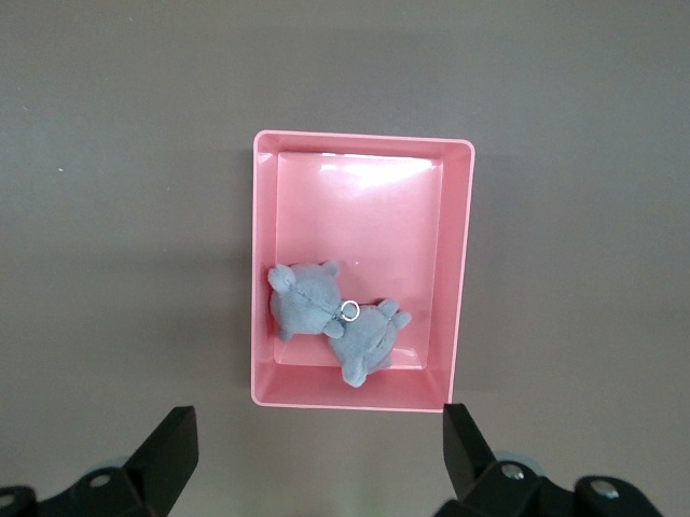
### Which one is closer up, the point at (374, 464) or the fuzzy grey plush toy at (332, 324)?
Comparing the point at (374, 464) with the fuzzy grey plush toy at (332, 324), the nearer to the camera is the fuzzy grey plush toy at (332, 324).

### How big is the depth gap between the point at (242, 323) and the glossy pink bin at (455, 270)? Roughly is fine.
Behind the glossy pink bin at (455, 270), at a greater camera distance, sits the point at (242, 323), by 8 centimetres.

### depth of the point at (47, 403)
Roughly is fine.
From the look of it, the point at (47, 403) is 60 centimetres from the camera.

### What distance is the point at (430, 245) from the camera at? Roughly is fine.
In camera coordinates, the point at (430, 245) has a depth of 57 centimetres.

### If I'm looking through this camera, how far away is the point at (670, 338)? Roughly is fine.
From where the picture was taken, the point at (670, 338) is about 59 centimetres away.

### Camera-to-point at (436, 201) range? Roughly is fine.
From the lens, the point at (436, 201) is about 56 centimetres away.

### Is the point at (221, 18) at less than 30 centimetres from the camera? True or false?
False

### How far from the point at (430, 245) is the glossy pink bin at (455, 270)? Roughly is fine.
Going straight from the glossy pink bin at (455, 270) to the point at (430, 245) covers 8 centimetres.

